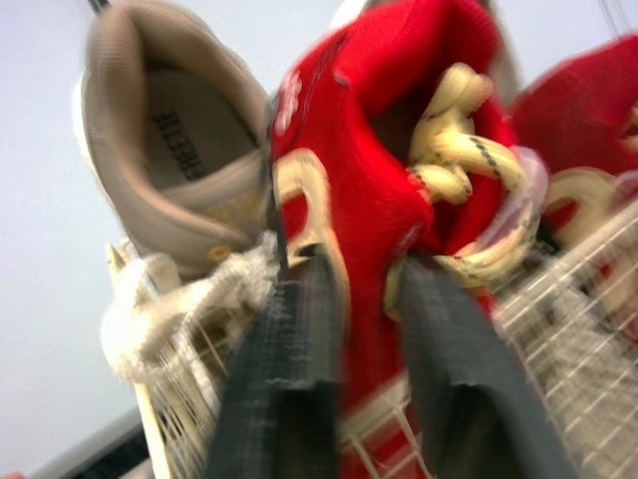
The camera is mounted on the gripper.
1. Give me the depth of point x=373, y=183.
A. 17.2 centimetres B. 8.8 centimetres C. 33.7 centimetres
B.
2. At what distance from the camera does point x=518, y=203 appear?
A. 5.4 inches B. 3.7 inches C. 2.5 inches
B.
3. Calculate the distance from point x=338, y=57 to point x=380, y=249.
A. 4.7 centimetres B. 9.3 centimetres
A.
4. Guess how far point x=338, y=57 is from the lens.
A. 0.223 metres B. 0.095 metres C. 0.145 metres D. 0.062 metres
B.
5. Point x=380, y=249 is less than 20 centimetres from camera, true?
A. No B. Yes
B.
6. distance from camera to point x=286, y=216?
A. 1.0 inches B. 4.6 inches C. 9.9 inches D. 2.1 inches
B.
